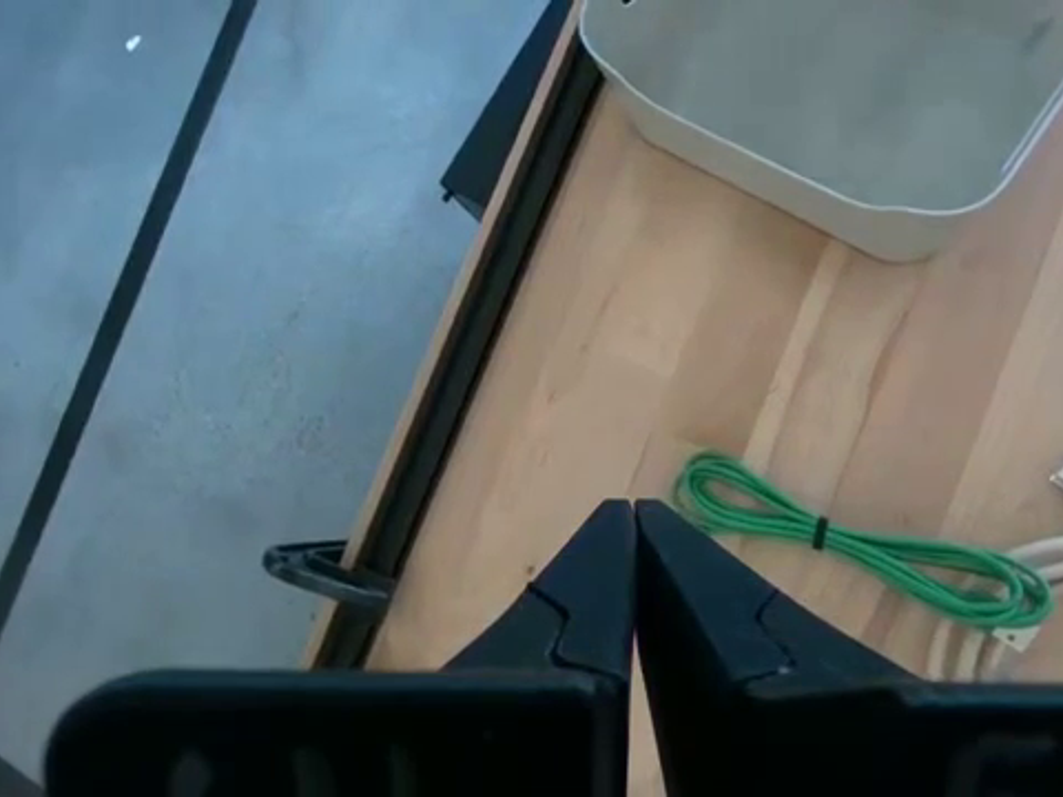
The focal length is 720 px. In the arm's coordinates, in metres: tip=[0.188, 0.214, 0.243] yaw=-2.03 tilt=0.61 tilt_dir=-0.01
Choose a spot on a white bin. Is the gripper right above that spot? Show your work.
White bin: pixel (860, 107)
Spot straight below the gripper: (734, 540)
Offset right in the picture ≈ 0.073 m
Offset up in the picture ≈ 0.219 m
Picture right, in the arm's axes = (cos(yaw), sin(yaw)) = (cos(-2.03), sin(-2.03)) = (-0.443, -0.896)
Picture up, in the arm's axes = (-sin(yaw), cos(yaw)) = (0.896, -0.443)
Move = offset right * picture right + offset up * picture up = 0.073 * (-0.443, -0.896) + 0.219 * (0.896, -0.443) = (0.164, -0.162) m
Goal = tip + move = (0.188, 0.214) + (0.164, -0.162) = (0.352, 0.052) m
Length of the move = sqrt(0.164^2 + (-0.162)^2) = 0.231 m
Lined up (within 0.02 m)? 0.231 >= 0.02, so no
